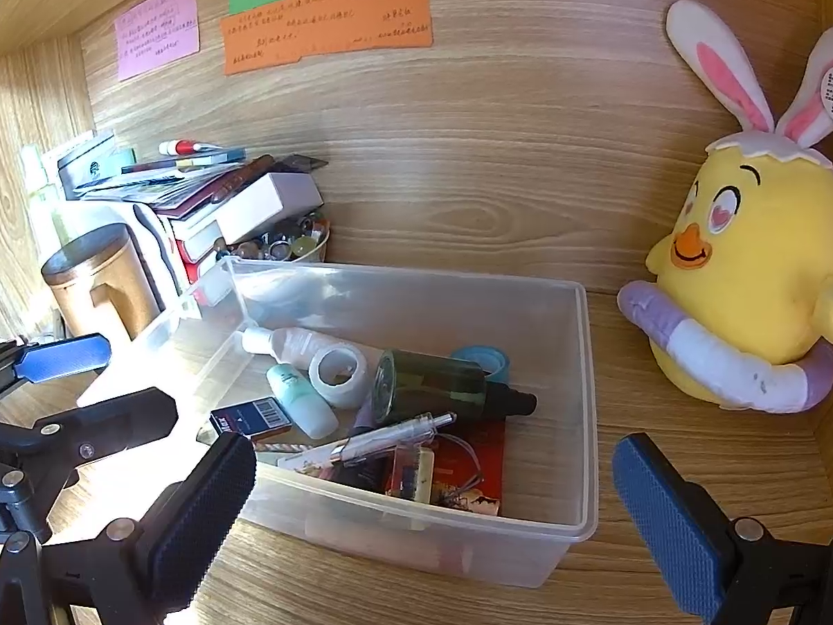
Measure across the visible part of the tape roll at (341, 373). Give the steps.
Actual size ≈ 3.7 cm
Edge pixels: (321, 396), (363, 354)
Size in pixels = √((363 - 321)² + (396 - 354)²) = 59 px
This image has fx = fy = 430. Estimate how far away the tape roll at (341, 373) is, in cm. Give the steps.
Distance = focal length × actual size / size in pixels = 430 × 3.7 / 59 = 27.0 cm
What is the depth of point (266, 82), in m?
0.335
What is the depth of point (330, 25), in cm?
29.1
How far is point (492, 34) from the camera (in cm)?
27.0
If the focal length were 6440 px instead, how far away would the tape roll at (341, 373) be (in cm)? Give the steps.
Distance = focal length × actual size / size in pixels = 6440 × 3.7 / 59 = 403.9 cm
